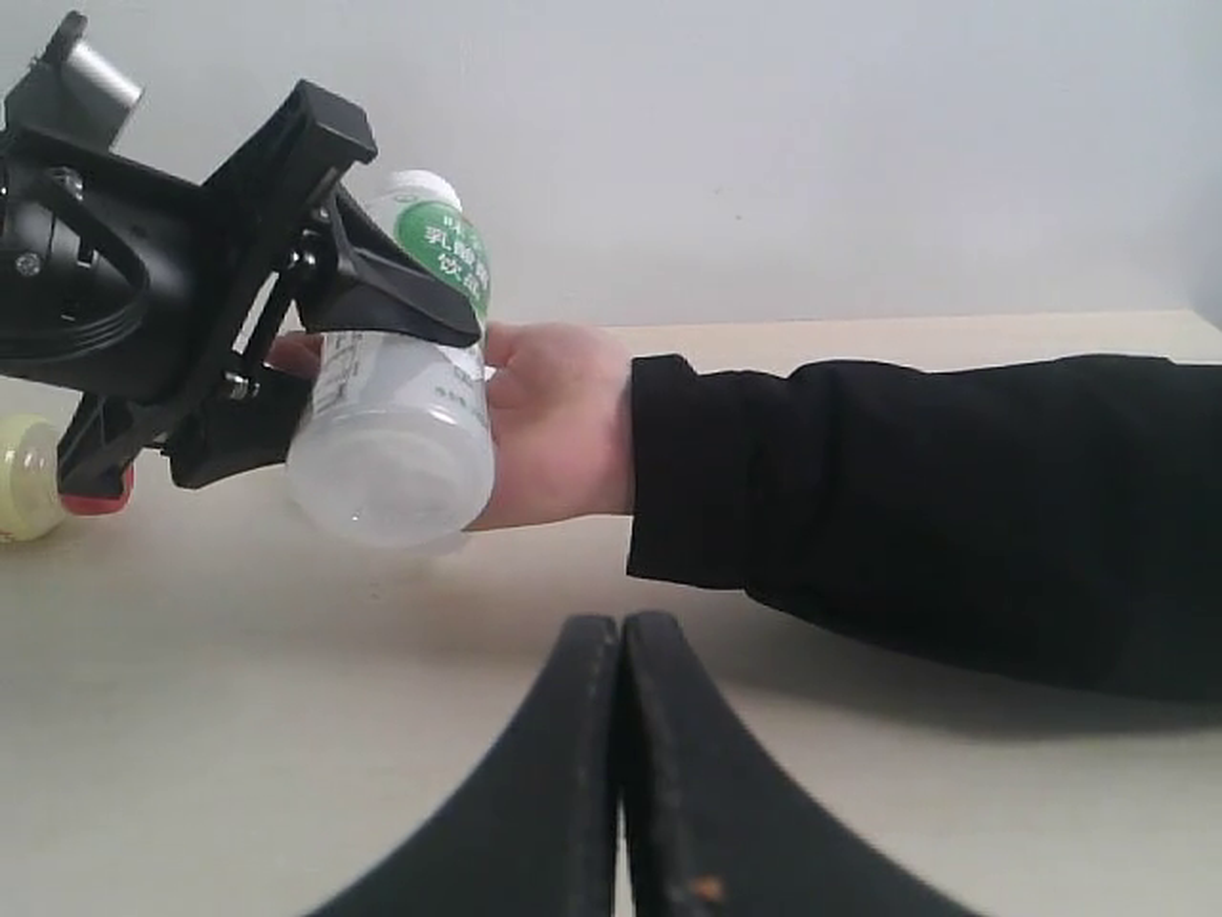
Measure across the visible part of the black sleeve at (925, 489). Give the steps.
Actual span ≈ 10.4 cm
Edge pixels: (925, 373), (925, 656)
Span in pixels = 656 − 373 = 283 px
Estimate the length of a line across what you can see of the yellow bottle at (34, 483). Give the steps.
Actual span ≈ 6.0 cm
Edge pixels: (34, 417), (34, 539)
Span in pixels = 539 − 417 = 122 px
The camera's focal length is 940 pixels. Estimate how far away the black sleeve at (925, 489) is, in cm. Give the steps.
Distance from the camera = focal length × actual span ÷ span in pixels = 940 × 10.4 ÷ 283 = 34.5 cm
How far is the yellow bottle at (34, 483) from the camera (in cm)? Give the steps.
Distance from the camera = focal length × actual span ÷ span in pixels = 940 × 6.0 ÷ 122 = 46.2 cm
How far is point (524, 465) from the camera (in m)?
0.337
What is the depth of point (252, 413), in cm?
30.6
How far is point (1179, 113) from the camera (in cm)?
62.9
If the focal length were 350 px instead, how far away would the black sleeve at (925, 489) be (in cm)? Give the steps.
Distance from the camera = focal length × actual span ÷ span in pixels = 350 × 10.4 ÷ 283 = 12.9 cm
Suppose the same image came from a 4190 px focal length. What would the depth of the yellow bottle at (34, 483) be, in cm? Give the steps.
Distance from the camera = focal length × actual span ÷ span in pixels = 4190 × 6.0 ÷ 122 = 206.1 cm
